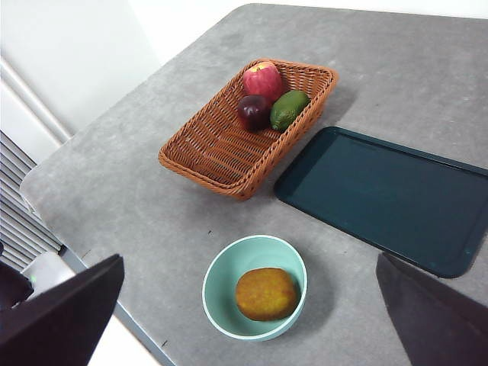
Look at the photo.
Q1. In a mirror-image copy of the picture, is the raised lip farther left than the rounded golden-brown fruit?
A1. yes

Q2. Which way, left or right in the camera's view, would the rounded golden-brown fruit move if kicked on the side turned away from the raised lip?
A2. right

